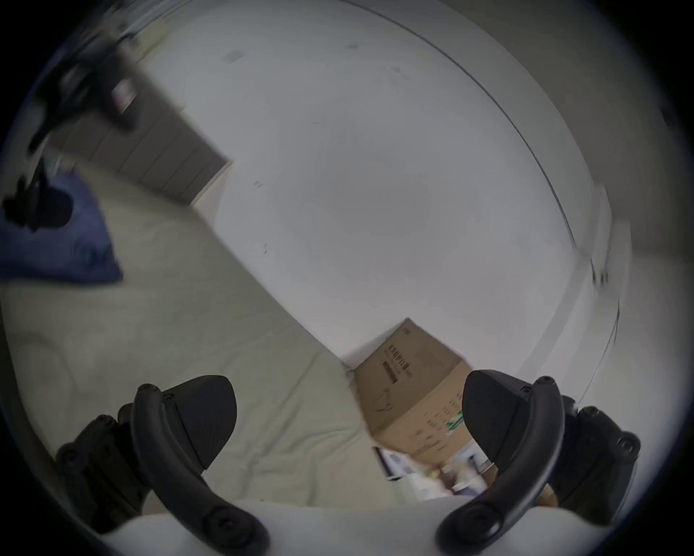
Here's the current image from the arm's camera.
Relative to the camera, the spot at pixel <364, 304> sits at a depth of 122.7 centimetres.
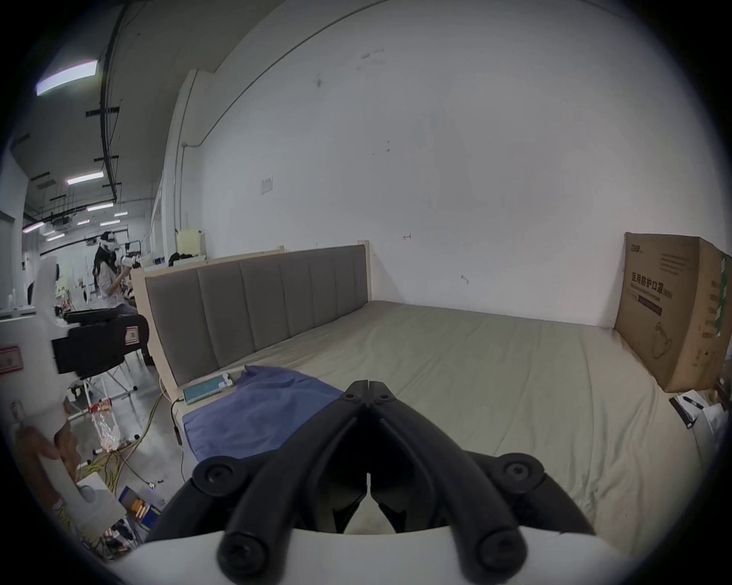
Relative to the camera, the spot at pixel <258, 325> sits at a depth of 73.4 centimetres.
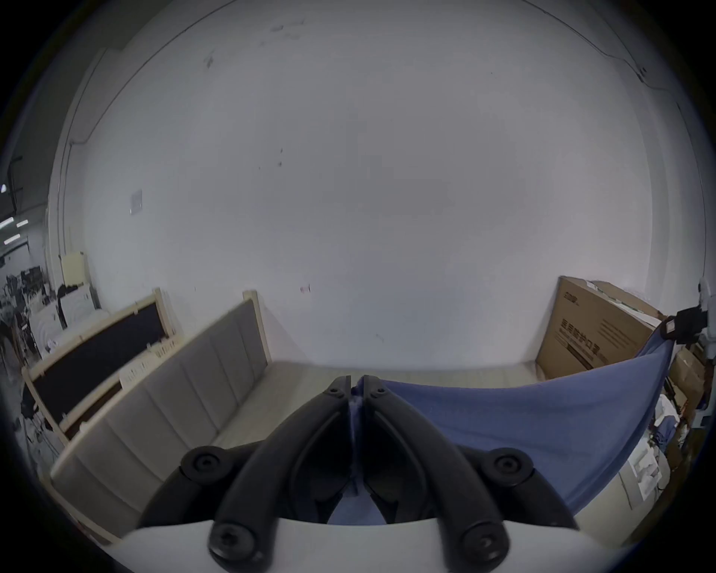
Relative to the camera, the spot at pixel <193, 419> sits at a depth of 45.8 centimetres.
